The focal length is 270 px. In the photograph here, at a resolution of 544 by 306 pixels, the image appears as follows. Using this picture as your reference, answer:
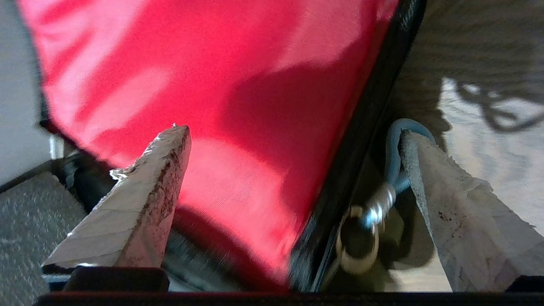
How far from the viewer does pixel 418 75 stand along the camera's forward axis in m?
0.197

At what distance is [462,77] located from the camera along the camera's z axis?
0.606 ft

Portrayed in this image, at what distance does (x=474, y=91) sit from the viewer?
0.609 feet

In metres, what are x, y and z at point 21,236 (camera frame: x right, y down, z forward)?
(-0.506, 0.165, 0.548)

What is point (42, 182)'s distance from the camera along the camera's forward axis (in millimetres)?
598

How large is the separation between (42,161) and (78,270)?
0.723 metres

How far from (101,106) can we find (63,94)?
1.64 inches

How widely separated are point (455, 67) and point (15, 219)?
766 millimetres

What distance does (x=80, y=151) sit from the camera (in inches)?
10.49

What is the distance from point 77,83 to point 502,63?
1.066 ft

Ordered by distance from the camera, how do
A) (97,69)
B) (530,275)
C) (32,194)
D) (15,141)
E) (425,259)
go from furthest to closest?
(32,194) → (15,141) → (425,259) → (97,69) → (530,275)

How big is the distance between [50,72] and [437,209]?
0.310 m

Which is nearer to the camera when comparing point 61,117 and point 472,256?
point 472,256

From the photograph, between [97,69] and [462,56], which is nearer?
[462,56]

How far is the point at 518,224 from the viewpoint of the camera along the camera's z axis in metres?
0.079

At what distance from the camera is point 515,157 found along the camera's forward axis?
0.195 meters

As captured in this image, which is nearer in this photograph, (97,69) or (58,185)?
(97,69)

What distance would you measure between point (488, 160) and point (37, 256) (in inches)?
29.62

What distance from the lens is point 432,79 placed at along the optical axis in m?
0.194

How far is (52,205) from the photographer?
0.591 metres

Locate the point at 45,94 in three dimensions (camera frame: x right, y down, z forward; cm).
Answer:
(-21.2, -5.6, 25.3)

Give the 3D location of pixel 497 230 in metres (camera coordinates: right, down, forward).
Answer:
(0.063, 0.021, 0.076)

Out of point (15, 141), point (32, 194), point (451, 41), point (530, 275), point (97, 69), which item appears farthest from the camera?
point (32, 194)
